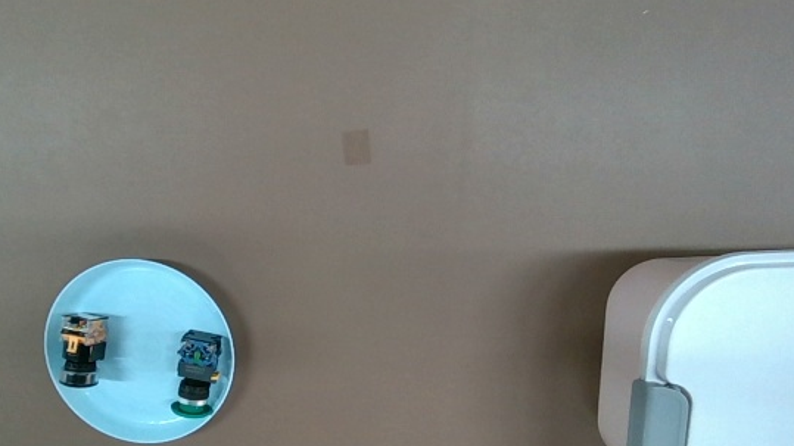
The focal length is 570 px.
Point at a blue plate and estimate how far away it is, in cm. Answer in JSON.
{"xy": [152, 302], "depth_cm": 54.2}
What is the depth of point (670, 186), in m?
0.495
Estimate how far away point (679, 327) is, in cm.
36.9
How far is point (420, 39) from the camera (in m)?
0.481
